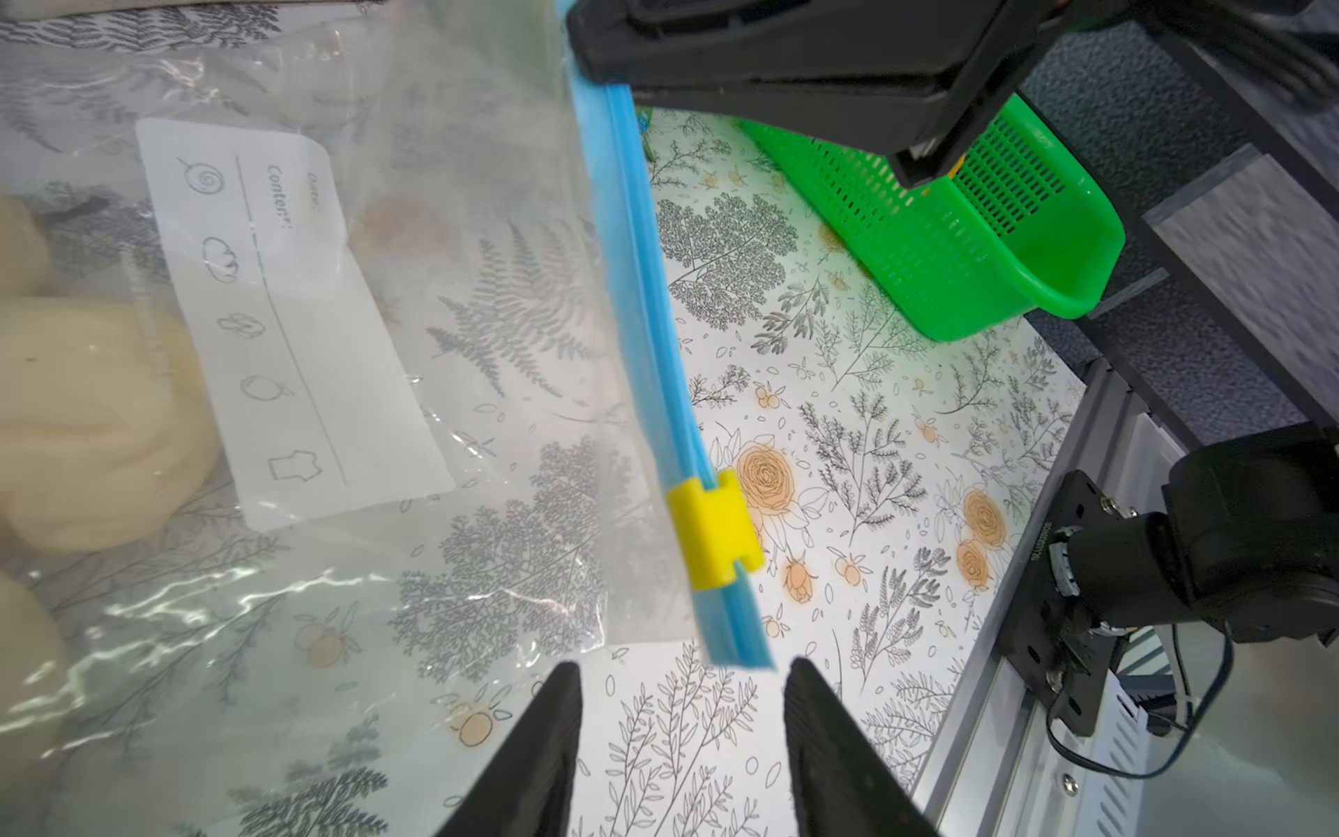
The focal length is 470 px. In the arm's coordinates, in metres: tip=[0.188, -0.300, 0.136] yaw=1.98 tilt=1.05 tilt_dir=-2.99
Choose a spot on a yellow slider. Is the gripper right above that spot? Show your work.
Yellow slider: at (714, 529)
Spot straight below the gripper: (560, 696)
Offset right in the picture ≈ -0.002 m
Offset up in the picture ≈ 0.024 m
Picture right, in the arm's axes = (cos(yaw), sin(yaw)) = (cos(1.98), sin(1.98)) = (-0.398, 0.917)
Picture up, in the arm's axes = (-sin(yaw), cos(yaw)) = (-0.917, -0.398)
Move = offset right × picture right + offset up × picture up = -0.002 × (-0.398, 0.917) + 0.024 × (-0.917, -0.398) = (-0.021, -0.011) m
New position = tip + move = (0.188, -0.300) + (-0.021, -0.011) = (0.167, -0.311) m
Distance to move = √((-0.021)² + (-0.011)²) = 0.024 m
Lined up (within 0.02 m)? 0.024 ≥ 0.02, so no
